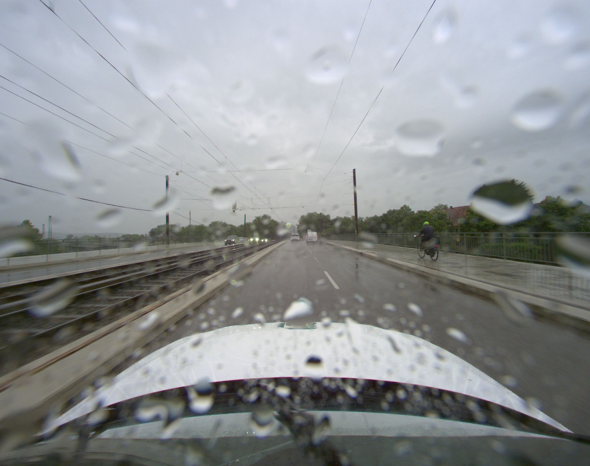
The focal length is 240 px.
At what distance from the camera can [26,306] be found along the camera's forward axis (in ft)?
16.1

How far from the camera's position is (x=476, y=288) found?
19.4 feet

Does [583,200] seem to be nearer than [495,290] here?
No

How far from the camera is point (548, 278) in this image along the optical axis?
256 inches

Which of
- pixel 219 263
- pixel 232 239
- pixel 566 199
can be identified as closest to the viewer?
pixel 219 263

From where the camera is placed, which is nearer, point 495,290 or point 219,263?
point 495,290

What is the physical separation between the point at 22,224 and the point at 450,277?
11379 cm

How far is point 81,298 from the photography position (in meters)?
5.53

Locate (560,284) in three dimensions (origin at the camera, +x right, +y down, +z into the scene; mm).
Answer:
(6477, 1238, 5900)

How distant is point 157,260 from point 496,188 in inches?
2852

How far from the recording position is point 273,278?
8.08 metres

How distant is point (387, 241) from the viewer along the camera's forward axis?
79.7ft

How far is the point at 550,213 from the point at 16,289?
77.1 meters

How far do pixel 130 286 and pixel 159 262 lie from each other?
23.7ft

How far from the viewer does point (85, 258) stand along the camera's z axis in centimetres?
1802

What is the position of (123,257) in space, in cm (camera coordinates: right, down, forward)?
(-1578, 220, 2190)

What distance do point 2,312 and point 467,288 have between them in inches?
401

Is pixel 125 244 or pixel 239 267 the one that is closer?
pixel 239 267

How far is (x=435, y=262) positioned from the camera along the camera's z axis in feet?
34.7

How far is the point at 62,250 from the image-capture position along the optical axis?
20.9 m

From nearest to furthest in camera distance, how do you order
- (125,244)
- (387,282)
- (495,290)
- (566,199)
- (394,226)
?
(495,290)
(387,282)
(125,244)
(566,199)
(394,226)

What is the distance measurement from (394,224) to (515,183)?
37167 millimetres

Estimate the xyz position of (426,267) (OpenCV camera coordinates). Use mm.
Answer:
(4986, 1283, 9114)
